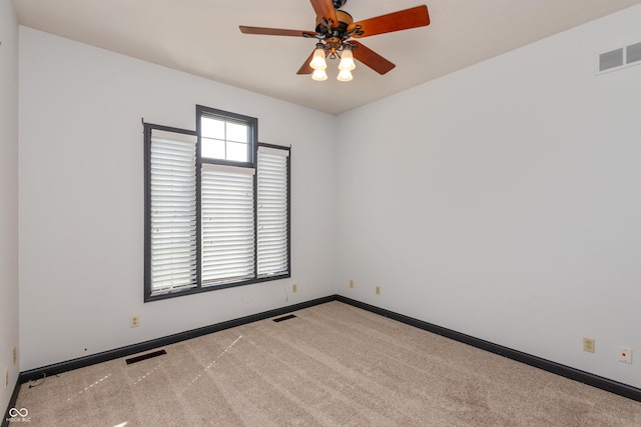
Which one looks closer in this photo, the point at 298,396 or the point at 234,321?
the point at 298,396

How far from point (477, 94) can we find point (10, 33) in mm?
4005

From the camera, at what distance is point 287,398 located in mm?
2316

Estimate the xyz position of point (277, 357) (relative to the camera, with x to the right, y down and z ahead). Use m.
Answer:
(-0.41, 1.40, 2.96)

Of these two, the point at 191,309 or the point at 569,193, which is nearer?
the point at 569,193

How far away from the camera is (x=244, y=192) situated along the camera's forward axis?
3.89 metres

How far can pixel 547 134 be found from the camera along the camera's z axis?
271 centimetres

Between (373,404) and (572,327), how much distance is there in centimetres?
185

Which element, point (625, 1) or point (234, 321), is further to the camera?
point (234, 321)

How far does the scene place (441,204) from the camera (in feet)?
11.6

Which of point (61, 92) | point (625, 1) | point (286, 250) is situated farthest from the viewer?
point (286, 250)

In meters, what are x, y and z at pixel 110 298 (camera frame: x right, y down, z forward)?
(-2.02, 0.82, 2.93)

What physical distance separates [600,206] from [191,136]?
12.8ft

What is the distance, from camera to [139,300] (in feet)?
10.2

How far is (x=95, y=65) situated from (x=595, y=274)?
4.77 metres

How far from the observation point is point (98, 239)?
287cm

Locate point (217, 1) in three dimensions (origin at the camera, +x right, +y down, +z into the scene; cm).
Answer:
(-75, -156, 223)

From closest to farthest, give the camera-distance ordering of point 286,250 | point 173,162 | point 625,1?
point 625,1
point 173,162
point 286,250

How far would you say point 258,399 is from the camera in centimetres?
231

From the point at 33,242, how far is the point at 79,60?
1675 mm

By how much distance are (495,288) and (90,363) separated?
3.93m

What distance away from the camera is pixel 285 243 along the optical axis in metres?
4.32

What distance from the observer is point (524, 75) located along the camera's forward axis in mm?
2840
